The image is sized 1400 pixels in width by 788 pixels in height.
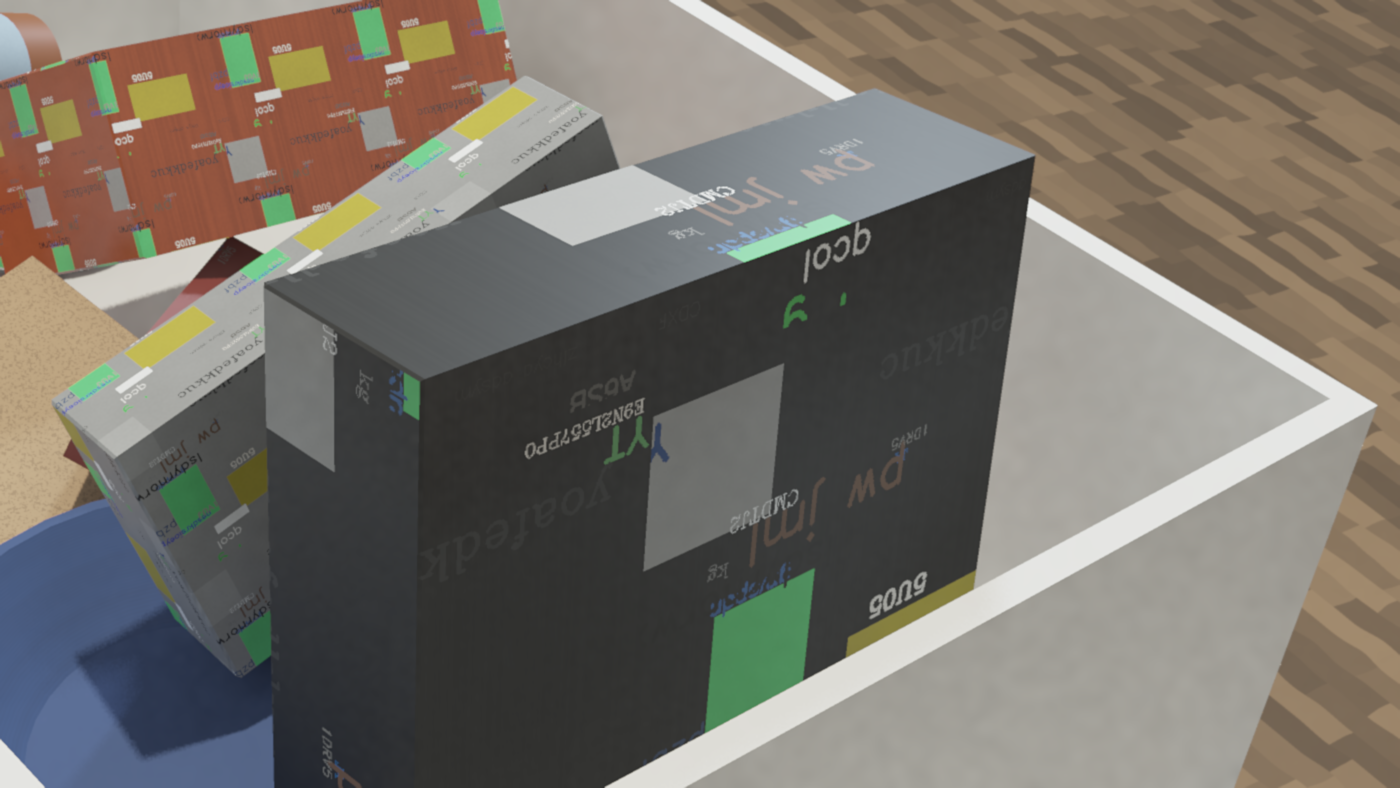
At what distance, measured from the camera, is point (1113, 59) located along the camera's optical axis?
2982mm

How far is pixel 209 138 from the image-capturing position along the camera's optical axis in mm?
797

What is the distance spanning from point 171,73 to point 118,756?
232mm

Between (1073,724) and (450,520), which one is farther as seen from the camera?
(1073,724)

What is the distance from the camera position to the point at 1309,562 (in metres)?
0.735

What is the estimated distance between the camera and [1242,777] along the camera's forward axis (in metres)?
1.915

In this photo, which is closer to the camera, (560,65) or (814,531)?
(814,531)

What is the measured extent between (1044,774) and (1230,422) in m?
0.132

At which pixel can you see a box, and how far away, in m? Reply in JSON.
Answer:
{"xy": [232, 126], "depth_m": 0.803}

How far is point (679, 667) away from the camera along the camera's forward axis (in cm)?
63.3

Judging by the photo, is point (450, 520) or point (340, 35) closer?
point (450, 520)

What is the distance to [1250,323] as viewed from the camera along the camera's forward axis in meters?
2.503

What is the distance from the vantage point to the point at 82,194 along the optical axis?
0.797 metres

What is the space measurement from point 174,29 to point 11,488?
16.31 inches

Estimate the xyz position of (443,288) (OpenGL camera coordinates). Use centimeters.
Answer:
(-5.9, 2.4, -56.3)

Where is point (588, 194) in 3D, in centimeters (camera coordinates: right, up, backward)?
(-2.8, 5.0, -61.5)

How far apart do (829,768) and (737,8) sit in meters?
2.423

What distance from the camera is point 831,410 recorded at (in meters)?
0.636
